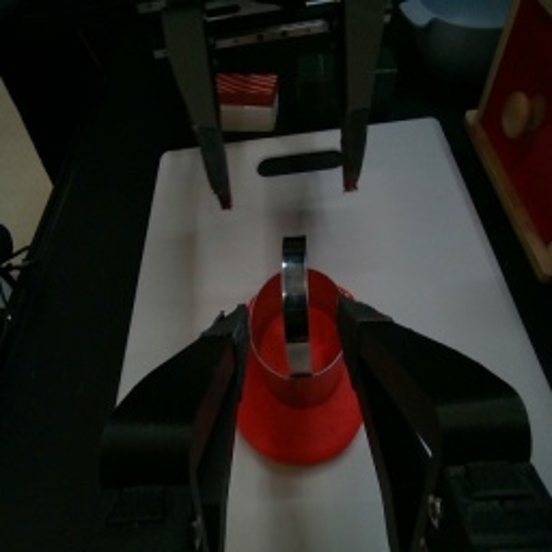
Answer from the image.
If you measured straight from point (18,277) to point (453,169) with a ruler, what would you get?
Answer: They're about 39.1 cm apart.
what is the distance from camera to point (115,95) minus the distance to point (18,277)
Answer: Point (115,95) is farther by 15.0 cm.
how much farther is point (443,39) compared to point (192,266)
Answer: 4.8 cm, approximately.
